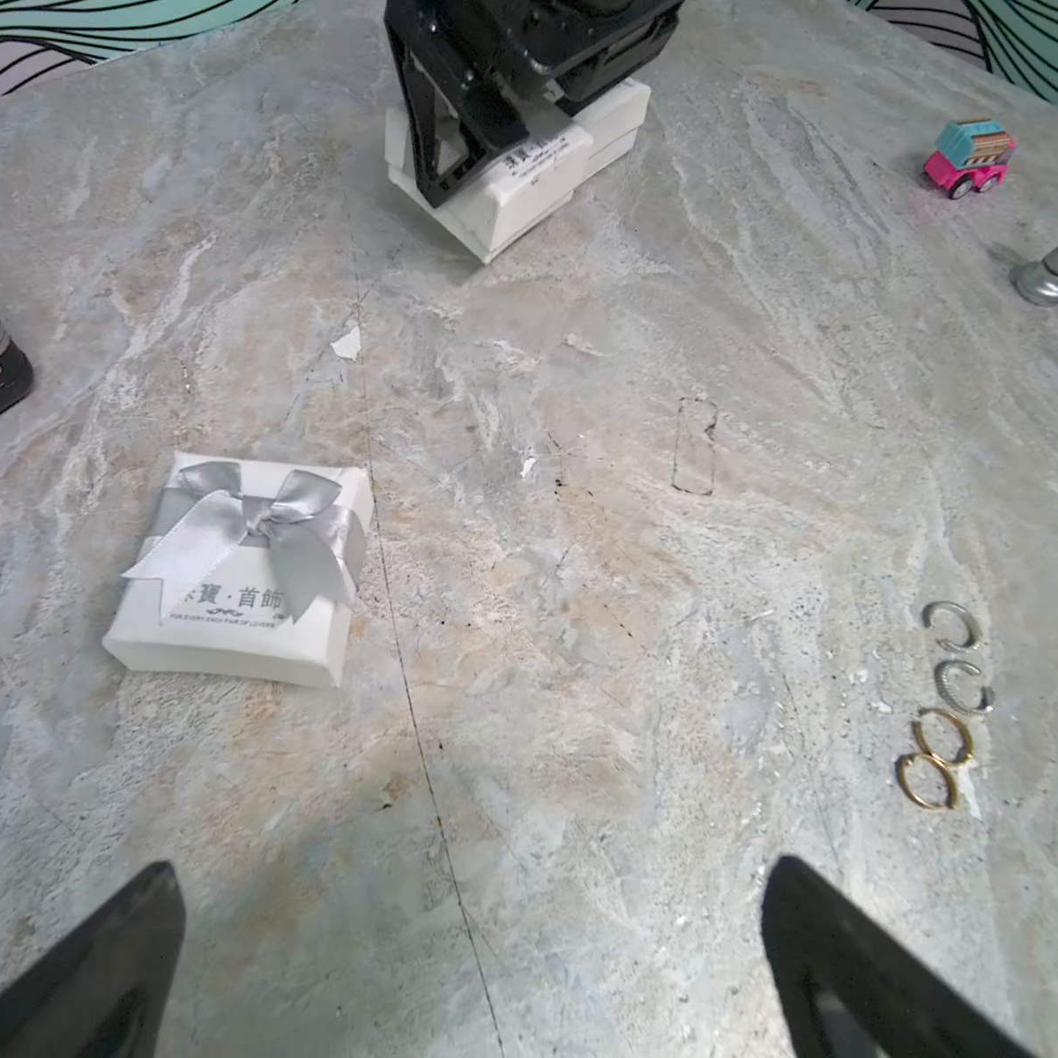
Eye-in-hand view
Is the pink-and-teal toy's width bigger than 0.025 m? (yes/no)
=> Yes
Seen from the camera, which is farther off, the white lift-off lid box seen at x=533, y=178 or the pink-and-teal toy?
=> The pink-and-teal toy
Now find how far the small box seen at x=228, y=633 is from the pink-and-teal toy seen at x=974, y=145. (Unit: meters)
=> 0.50 m
